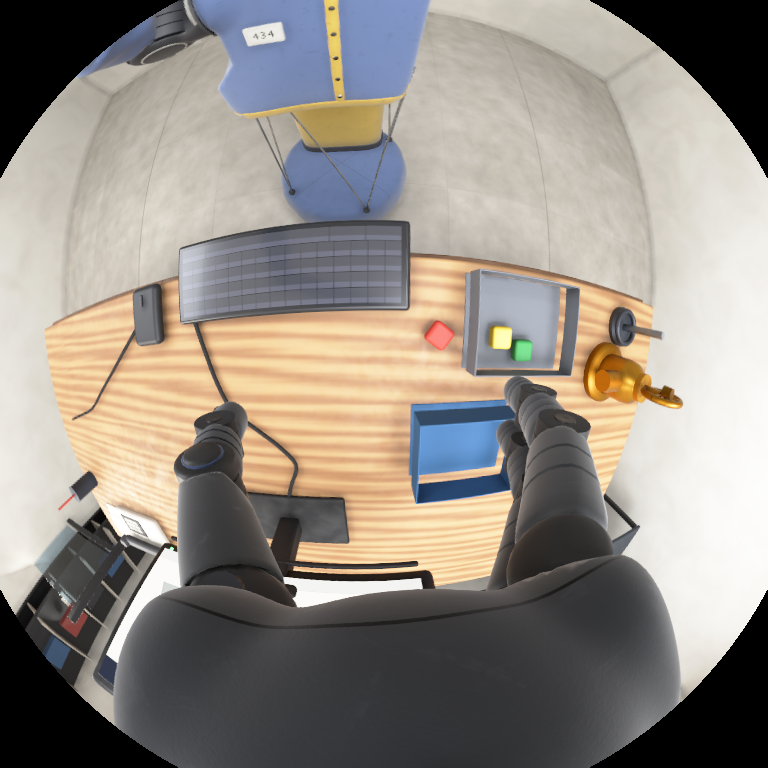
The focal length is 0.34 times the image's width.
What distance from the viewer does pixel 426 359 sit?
0.505m

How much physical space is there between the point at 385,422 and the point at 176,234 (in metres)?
1.525

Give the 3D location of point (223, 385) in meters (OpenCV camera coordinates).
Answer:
(-0.346, 0.003, 0.493)

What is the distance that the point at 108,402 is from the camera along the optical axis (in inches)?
18.85

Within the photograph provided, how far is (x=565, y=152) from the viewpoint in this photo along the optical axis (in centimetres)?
90.5

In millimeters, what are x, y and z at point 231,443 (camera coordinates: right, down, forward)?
(-69, 27, 103)

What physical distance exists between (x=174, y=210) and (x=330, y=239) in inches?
55.32

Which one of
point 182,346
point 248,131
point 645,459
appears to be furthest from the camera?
point 645,459

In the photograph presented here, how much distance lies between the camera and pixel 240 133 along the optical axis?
0.811 m

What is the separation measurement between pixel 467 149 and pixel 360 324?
130.2 centimetres

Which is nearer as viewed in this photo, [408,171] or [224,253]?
[224,253]

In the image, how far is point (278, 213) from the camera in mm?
1004

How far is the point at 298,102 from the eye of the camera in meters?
0.283

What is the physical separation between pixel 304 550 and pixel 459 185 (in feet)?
5.409

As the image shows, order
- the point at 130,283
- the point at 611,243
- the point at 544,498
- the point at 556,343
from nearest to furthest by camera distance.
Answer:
the point at 544,498 < the point at 556,343 < the point at 130,283 < the point at 611,243

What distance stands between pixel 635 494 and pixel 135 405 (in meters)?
3.060

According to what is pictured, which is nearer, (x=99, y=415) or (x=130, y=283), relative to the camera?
(x=99, y=415)

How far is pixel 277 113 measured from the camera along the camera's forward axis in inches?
12.07

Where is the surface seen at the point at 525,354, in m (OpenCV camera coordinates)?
(0.290, -0.060, 0.482)

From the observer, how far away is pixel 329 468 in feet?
1.858

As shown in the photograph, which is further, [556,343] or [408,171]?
[408,171]

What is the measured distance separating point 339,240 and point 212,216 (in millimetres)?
1165

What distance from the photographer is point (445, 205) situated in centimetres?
104.1
